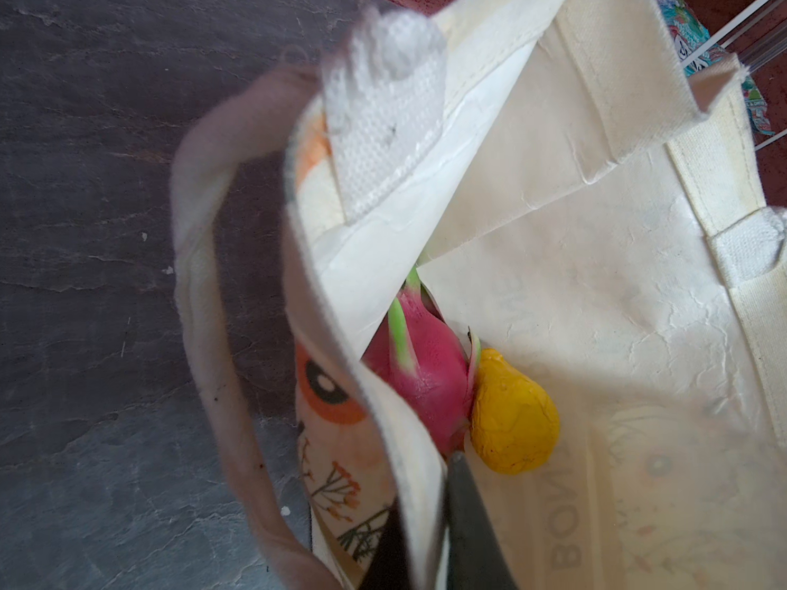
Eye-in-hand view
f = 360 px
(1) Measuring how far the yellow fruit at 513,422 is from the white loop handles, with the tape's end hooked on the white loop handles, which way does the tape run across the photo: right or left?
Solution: Right
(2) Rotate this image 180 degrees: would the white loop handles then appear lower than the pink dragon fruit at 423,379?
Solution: Yes
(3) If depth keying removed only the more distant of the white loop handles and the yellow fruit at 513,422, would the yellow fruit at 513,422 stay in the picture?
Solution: No
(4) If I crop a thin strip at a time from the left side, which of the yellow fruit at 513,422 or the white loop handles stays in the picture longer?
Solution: The yellow fruit
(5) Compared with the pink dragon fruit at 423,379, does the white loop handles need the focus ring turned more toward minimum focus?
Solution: Yes
